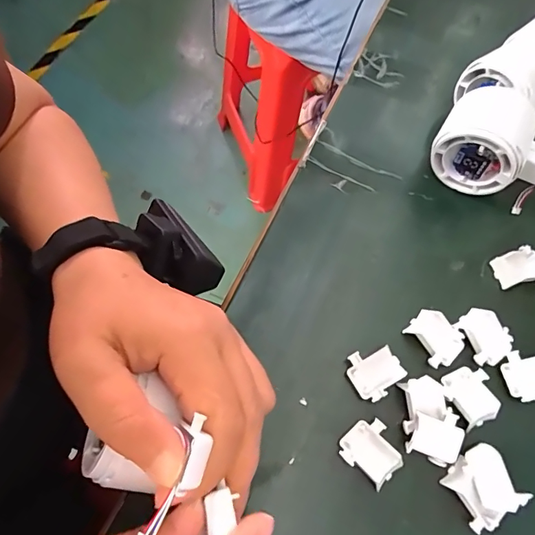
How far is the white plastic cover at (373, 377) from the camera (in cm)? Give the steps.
Edge pixels: (356, 351), (385, 396)
True span: about 3.2 cm
Span in the image = sqrt((385 - 356)^2 + (396 - 351)^2) = 54 px
Focal length: about 430 px
Distance from the camera = focal length * true span / span in the image = 430 * 3.2 / 54 = 25.5 cm
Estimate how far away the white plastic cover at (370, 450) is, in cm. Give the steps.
Edge pixels: (350, 428), (395, 471)
True span: about 3.5 cm
Span in the image = sqrt((395 - 350)^2 + (471 - 428)^2) = 62 px
Distance from the camera = focal length * true span / span in the image = 430 * 3.5 / 62 = 24.3 cm
